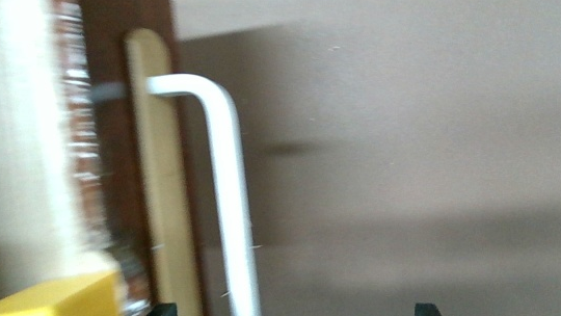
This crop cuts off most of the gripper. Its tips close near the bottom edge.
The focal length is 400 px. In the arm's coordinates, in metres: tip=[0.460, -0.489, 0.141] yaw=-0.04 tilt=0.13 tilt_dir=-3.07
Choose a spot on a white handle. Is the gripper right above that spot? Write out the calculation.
White handle: pixel (228, 220)
Spot straight below the gripper: (333, 222)
Error right in the image ≈ -0.031 m
Error up in the image ≈ 0.036 m
Image right, in the arm's axes = (cos(yaw), sin(yaw)) = (cos(-0.04), sin(-0.04)) = (0.999, -0.040)
Image up, in the arm's axes = (-sin(yaw), cos(yaw)) = (0.040, 0.999)
Move = error right × image right + error up × image up = -0.031 × (0.999, -0.040) + 0.036 × (0.040, 0.999) = (-0.030, 0.037) m
Target = tip + move = (0.460, -0.489) + (-0.030, 0.037) = (0.430, -0.452) m
Distance to move = √((-0.030)² + 0.037²) = 0.048 m
Lined up (within 0.02 m)? 0.048 ≥ 0.02, so no
